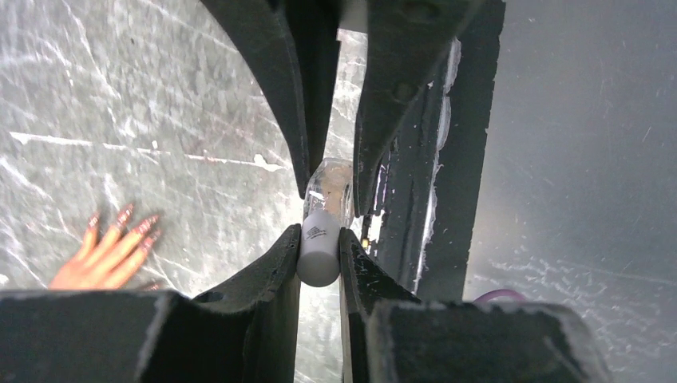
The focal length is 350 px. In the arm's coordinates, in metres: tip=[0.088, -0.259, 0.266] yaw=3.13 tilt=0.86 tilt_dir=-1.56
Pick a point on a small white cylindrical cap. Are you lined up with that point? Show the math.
Small white cylindrical cap: pixel (318, 254)
Going straight down, the gripper lands at: (323, 234)
Offset right in the image ~ 0.001 m
Offset up in the image ~ -0.003 m
Image right, in the arm's axes = (cos(yaw), sin(yaw)) = (cos(3.13), sin(3.13)) = (-1.000, 0.012)
Image up, in the arm's axes = (-sin(yaw), cos(yaw)) = (-0.012, -1.000)
Move = offset right * image right + offset up * image up = 0.001 * (-1.000, 0.012) + (-0.003) * (-0.012, -1.000) = (-0.001, 0.003) m
New position = tip + move = (0.088, -0.259) + (-0.001, 0.003) = (0.087, -0.256) m
Length of the move = sqrt((-0.001)**2 + 0.003**2) = 0.003 m
Lined up (within 0.02 m)? 0.003 < 0.02, so yes
